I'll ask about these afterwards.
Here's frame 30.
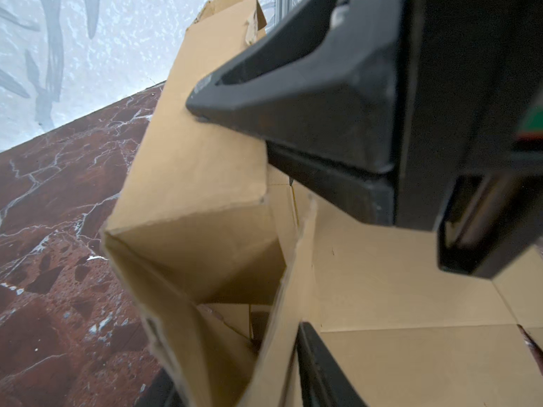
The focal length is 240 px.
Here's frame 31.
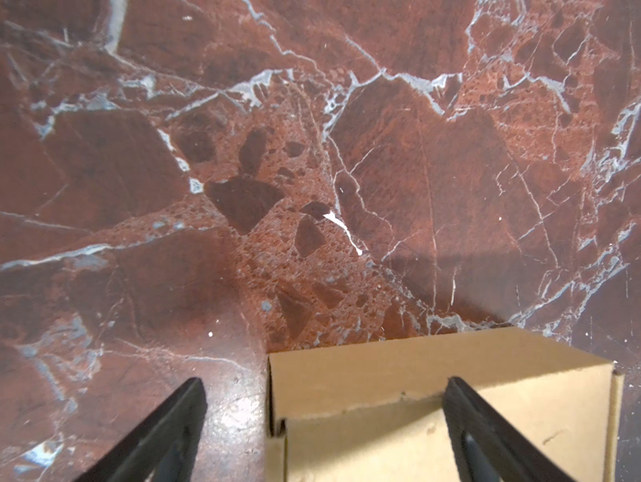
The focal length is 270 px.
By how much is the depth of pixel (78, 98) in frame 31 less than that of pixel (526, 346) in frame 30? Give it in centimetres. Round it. 6 centimetres.
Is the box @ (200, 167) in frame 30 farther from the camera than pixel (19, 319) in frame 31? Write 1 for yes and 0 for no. 0
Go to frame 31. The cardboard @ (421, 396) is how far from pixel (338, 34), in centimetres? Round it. 15 centimetres.
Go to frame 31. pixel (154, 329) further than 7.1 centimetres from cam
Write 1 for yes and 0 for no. 1
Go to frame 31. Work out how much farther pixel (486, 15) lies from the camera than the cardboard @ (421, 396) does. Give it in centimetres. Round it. 4 centimetres.
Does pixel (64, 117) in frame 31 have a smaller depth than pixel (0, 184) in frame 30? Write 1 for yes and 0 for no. 1
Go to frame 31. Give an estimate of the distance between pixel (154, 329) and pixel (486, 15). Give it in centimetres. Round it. 22 centimetres.
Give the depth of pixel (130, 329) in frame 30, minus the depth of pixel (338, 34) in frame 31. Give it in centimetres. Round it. 6 centimetres.
